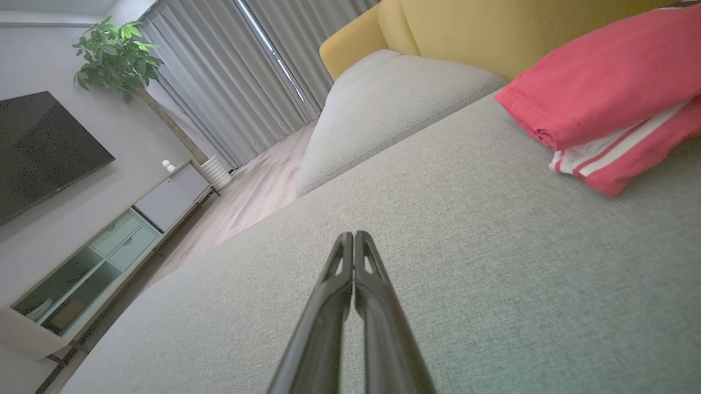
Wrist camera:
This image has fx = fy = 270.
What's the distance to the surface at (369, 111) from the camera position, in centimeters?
~70.8 cm

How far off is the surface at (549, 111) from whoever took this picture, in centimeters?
~22.1 cm

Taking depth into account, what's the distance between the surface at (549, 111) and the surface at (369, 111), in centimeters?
~53.7 cm

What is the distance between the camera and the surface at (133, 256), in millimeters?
~1937 mm

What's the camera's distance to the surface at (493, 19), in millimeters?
~535 mm

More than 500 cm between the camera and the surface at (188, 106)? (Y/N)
N

